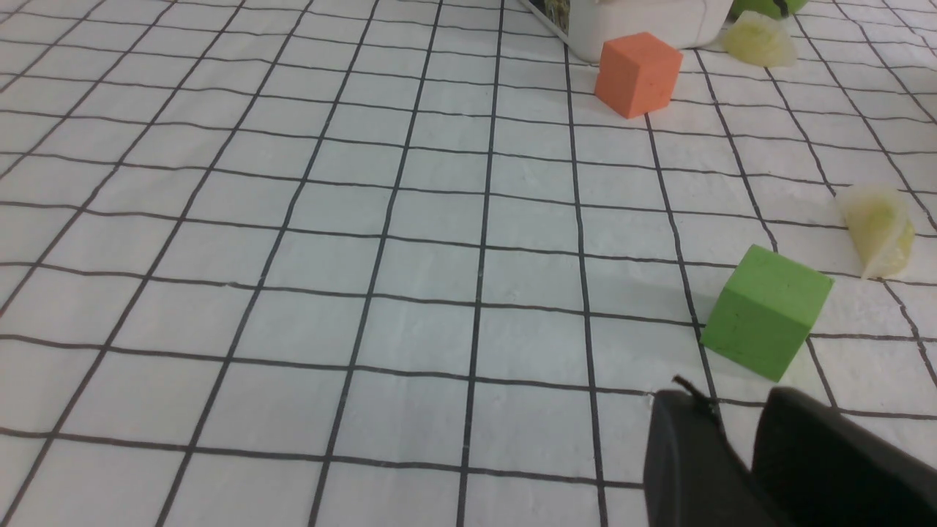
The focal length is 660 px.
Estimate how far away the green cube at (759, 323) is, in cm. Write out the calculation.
Actual size ≈ 4.7 cm
Opposite edges: (739, 364), (791, 260)
Size in the image = sqrt((791 - 739)^2 + (364 - 260)^2) = 116 px
Distance from the camera = focal length * actual size / size in the image = 660 * 4.7 / 116 = 26.7 cm
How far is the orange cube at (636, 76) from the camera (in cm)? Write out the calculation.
Actual size ≈ 5.4 cm
Opposite edges: (626, 117), (647, 33)
Size in the image = sqrt((647 - 626)^2 + (117 - 33)^2) = 87 px
Distance from the camera = focal length * actual size / size in the image = 660 * 5.4 / 87 = 41.0 cm
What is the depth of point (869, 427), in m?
0.256
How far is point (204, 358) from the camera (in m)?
0.257
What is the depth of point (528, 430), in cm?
24.4
